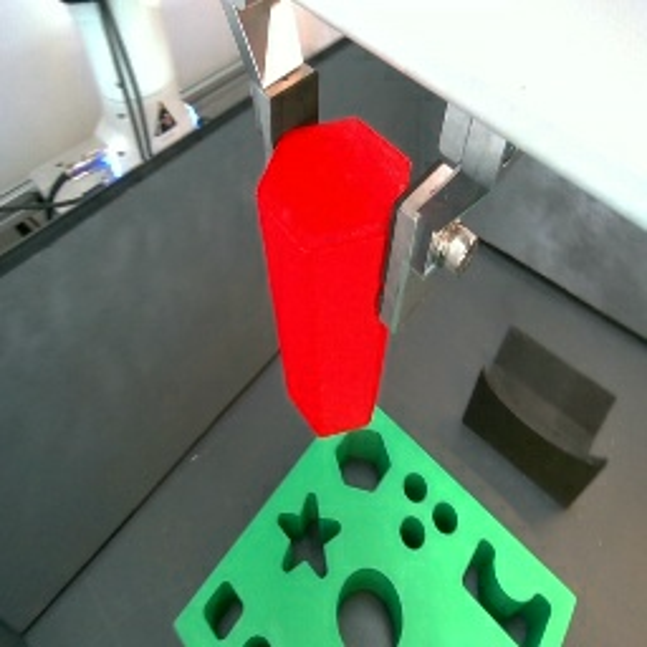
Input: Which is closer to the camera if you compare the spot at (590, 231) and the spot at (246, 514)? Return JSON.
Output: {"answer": "spot at (246, 514)"}
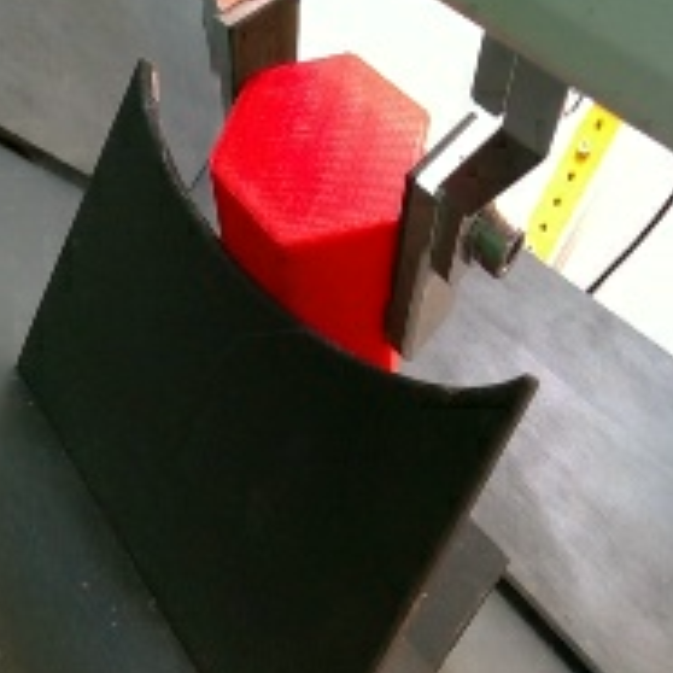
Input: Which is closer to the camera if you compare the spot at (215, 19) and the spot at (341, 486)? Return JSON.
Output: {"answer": "spot at (341, 486)"}
